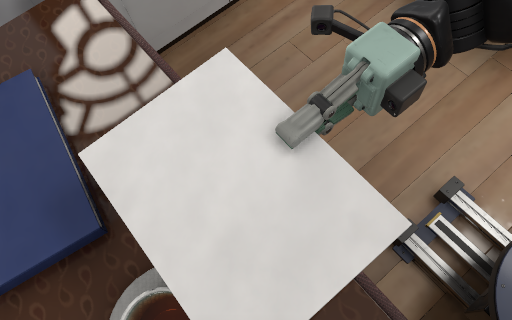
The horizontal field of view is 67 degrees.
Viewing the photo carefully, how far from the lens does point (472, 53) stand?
1.419 m

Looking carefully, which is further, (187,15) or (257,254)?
(187,15)

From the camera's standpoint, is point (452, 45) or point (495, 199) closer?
point (452, 45)

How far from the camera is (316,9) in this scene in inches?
16.88

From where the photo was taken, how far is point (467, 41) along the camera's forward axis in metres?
0.407

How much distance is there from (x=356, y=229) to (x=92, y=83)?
42.1 centimetres

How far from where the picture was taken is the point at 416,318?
1074 millimetres

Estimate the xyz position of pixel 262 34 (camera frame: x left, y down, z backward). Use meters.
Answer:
(-0.026, -0.497, -1.545)

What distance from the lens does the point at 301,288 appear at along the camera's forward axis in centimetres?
31.6

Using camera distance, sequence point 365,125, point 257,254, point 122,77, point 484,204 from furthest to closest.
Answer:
1. point 365,125
2. point 484,204
3. point 122,77
4. point 257,254

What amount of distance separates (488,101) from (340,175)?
123.5 cm

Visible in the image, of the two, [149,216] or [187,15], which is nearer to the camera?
[149,216]

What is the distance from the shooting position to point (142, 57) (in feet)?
1.848

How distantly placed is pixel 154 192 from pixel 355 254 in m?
0.188

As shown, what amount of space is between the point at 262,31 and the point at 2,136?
1208mm

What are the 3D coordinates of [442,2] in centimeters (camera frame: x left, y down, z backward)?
(-18.2, -15.4, -38.1)

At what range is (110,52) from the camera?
57.3cm

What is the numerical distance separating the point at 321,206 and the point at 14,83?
0.459m

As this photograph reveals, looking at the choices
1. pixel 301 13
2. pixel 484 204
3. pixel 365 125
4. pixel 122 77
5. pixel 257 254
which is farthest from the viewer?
pixel 301 13

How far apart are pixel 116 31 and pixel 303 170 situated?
400 mm

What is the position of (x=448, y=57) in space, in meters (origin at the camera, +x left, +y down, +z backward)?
(-0.196, -0.105, -0.398)

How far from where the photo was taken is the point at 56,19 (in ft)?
2.005

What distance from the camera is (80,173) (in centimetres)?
49.0
